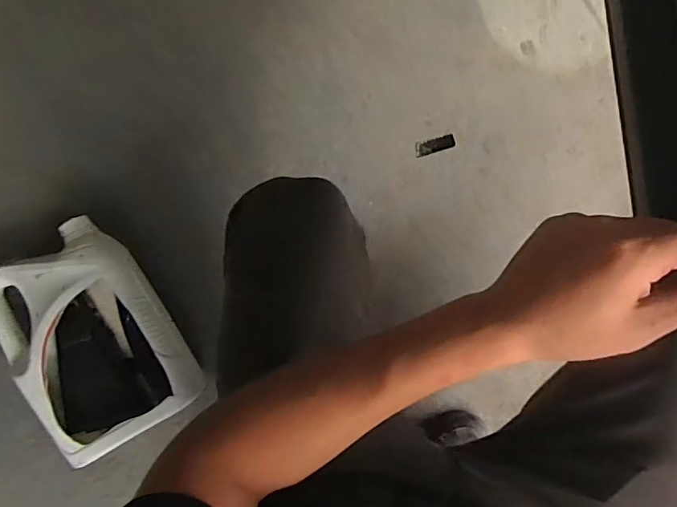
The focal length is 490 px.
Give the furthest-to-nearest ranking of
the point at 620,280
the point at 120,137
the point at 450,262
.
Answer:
the point at 450,262 > the point at 120,137 > the point at 620,280

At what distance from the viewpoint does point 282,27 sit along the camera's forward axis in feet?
2.39

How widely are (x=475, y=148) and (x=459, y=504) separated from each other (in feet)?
1.66

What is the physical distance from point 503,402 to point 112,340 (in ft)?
1.96

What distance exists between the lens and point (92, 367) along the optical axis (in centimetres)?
67.9

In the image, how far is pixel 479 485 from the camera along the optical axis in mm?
474

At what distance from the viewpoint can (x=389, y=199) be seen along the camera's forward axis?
76.4cm

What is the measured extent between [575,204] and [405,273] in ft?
0.96

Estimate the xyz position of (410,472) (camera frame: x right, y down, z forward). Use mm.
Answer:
(70, 213, 485)

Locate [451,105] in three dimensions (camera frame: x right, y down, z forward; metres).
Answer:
(0.170, -0.224, 0.757)

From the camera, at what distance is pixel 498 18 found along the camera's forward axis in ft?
2.47

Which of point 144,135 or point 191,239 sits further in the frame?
point 191,239

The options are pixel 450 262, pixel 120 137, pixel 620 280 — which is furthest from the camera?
pixel 450 262

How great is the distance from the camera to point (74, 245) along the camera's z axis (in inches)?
24.84

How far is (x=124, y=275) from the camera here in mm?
631

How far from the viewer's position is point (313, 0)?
0.73m

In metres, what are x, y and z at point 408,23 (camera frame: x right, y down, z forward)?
(0.102, -0.341, 0.739)

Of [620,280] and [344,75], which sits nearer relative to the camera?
[620,280]

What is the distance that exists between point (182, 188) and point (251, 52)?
9.94 inches

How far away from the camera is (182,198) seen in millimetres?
825

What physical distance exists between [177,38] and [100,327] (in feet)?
1.42

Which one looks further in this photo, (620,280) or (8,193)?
(8,193)

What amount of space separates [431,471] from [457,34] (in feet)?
2.00
